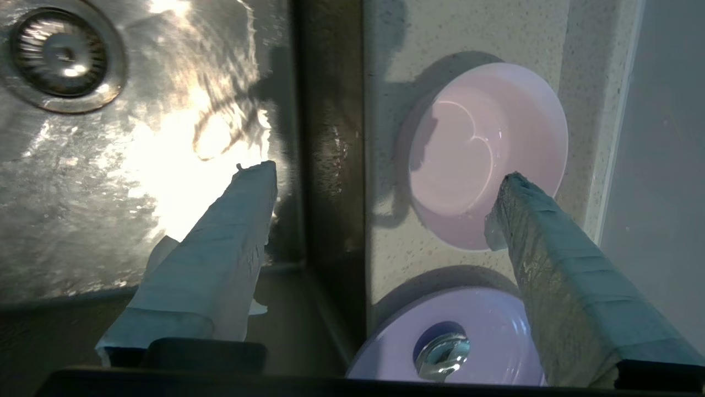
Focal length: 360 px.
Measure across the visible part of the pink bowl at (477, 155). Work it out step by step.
Physical size ≈ 12.3 cm
Edge pixels: (414, 207), (555, 93)
Size in the image = √((555 − 414)² + (207 − 93)²) = 181 px
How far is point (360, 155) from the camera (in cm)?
25.4
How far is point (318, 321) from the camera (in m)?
0.372
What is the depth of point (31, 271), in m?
0.394
